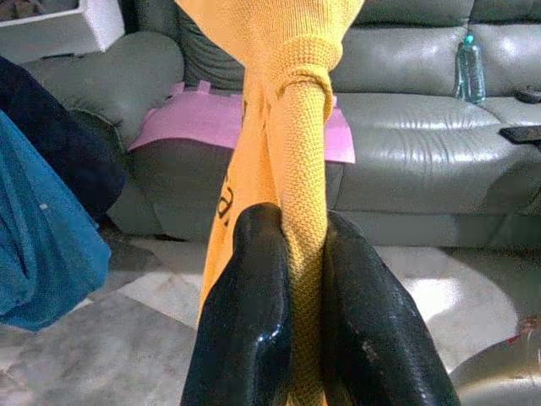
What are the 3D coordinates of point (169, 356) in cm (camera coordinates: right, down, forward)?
(-26.7, 39.9, 87.9)

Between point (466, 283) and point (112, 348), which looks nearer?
point (112, 348)

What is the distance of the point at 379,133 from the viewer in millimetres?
974

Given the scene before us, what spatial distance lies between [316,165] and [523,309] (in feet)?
4.209

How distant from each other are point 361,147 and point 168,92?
638 millimetres

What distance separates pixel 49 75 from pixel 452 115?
3.900 feet

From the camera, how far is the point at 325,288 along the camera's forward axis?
6.9 cm

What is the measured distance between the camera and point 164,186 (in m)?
0.930

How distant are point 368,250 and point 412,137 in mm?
991

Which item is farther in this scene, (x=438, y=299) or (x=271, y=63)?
(x=438, y=299)

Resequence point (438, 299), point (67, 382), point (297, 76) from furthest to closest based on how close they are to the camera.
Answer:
point (438, 299) → point (67, 382) → point (297, 76)

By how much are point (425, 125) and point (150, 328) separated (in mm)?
1009

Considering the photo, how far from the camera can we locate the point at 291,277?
0.238 ft

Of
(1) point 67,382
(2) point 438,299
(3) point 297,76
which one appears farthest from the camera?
(2) point 438,299

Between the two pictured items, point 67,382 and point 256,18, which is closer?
point 256,18

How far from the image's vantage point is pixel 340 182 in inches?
35.72

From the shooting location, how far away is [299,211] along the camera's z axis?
0.077 meters

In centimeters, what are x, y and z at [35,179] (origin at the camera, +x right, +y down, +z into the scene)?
(-36.1, -3.4, 51.7)

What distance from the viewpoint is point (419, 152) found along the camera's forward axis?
36.18 inches

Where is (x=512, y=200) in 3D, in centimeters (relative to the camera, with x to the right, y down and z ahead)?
(67.1, -0.5, 94.9)

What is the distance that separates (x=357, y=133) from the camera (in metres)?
0.954

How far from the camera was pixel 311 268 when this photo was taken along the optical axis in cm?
7.3
